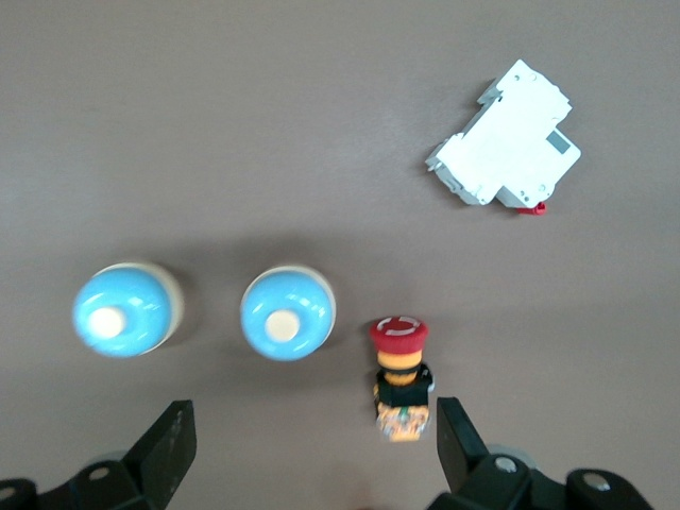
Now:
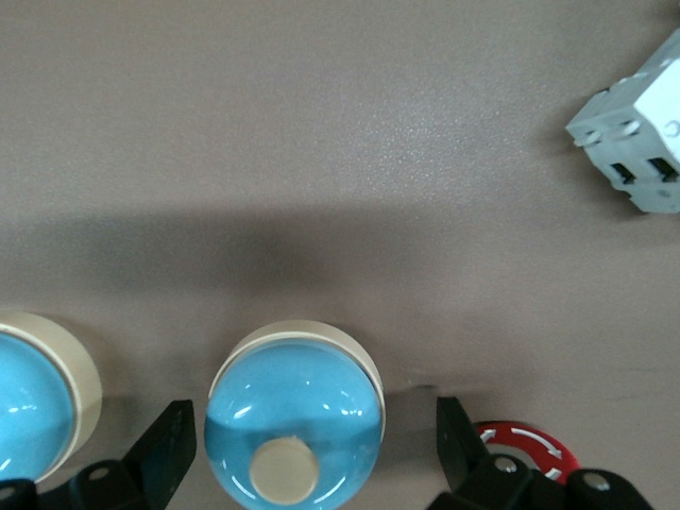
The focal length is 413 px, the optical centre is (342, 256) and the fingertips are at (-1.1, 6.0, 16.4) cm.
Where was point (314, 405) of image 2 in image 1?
[297, 300]
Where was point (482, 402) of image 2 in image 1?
[385, 304]
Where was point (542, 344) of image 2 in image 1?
[416, 271]
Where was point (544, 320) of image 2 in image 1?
[417, 259]
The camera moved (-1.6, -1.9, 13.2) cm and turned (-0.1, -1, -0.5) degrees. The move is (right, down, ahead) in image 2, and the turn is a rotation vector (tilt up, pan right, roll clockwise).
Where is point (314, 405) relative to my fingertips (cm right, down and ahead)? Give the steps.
Match in image 1: (297, 300)
Lens distortion: small
Without the rotation = (297, 300) rotated by (0.1, 1, 0.5) degrees = (304, 299)
Shift in y = 299 - 405 = -106 px
Pixels from centre = 299 - 256 = 43 px
Depth = (focal length * move down - pixels from centre * move ahead) / shift = (413 * (-1.9) - 43 * 13.2) / (-106) = (-784.7 - 567.6) / (-106) = -1352.3 / (-106) = 12.8 cm
Right of the camera = (x - centre x) * depth / focal length = (314 - 342) * 12.8 / 413 = -0.9 cm
Down from the camera = (y - centre y) * depth / focal length = (405 - 256) * 12.8 / 413 = 4.6 cm
From the fingertips = (right, down, depth) - fingertips = (-0.9, 4.6, 12.8) - (-1.1, 6.0, 16.4) = (0.2, -1.4, -3.6) cm
Between the fingers? maybe
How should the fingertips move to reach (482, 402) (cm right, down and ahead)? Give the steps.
Match in image 1: (385, 304)
Lens distortion: small
Without the rotation = (385, 304) rotated by (0.1, 1, 0.5) degrees = (392, 304)
Shift in y = 304 - 402 = -98 px
Pixels from centre = 304 - 256 = 48 px
Depth = (focal length * move down - pixels from centre * move ahead) / shift = (413 * (-1.9) - 48 * 13.2) / (-98) = (-784.7 - 633.6) / (-98) = -1418.3 / (-98) = 14.5 cm
Right of the camera = (x - centre x) * depth / focal length = (482 - 342) * 14.5 / 413 = 4.9 cm
Down from the camera = (y - centre y) * depth / focal length = (402 - 256) * 14.5 / 413 = 5.1 cm
From the fingertips = (right, down, depth) - fingertips = (4.9, 5.1, 14.5) - (-1.1, 6.0, 16.4) = (6.0, -0.9, -1.9) cm
Between the fingers? no
